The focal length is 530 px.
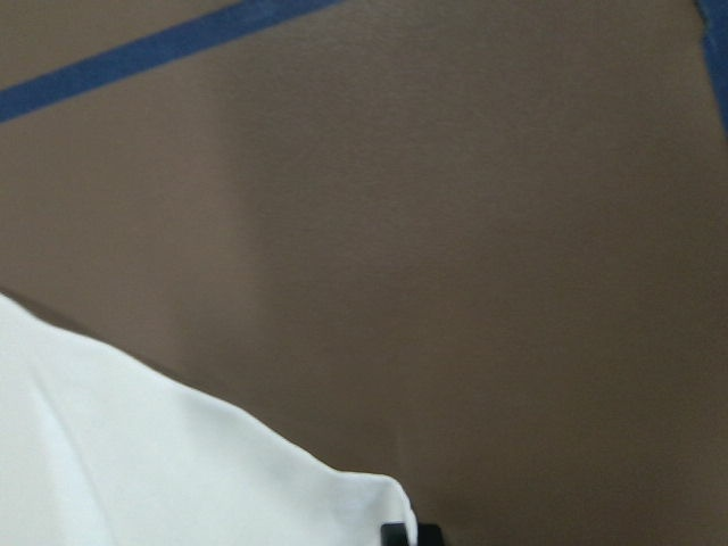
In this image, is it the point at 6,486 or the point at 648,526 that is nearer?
the point at 648,526

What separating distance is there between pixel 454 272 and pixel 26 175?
5.67 inches

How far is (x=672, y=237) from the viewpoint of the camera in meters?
0.15

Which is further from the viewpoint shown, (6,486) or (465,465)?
(6,486)

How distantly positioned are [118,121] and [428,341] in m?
0.12

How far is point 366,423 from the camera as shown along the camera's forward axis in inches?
6.41

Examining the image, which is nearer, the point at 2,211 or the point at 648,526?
the point at 648,526

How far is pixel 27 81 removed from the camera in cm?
17.3

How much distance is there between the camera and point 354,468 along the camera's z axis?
0.539 ft

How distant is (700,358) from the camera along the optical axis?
5.85 inches

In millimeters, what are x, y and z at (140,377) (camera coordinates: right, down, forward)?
(-74, 35, 172)

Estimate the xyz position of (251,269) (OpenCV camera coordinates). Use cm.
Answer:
(-3.6, -0.1, 16.6)

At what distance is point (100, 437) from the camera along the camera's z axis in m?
0.17

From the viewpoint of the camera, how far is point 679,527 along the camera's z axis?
152 millimetres

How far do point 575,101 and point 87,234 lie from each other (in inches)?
6.19

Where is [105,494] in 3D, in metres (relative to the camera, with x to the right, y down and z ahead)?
(-0.087, 0.074, 0.175)

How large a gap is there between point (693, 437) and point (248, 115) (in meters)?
0.16

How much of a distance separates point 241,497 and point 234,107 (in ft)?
0.41

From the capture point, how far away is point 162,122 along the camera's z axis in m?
0.17

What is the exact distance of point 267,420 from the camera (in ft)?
0.55

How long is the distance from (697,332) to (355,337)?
0.322 ft
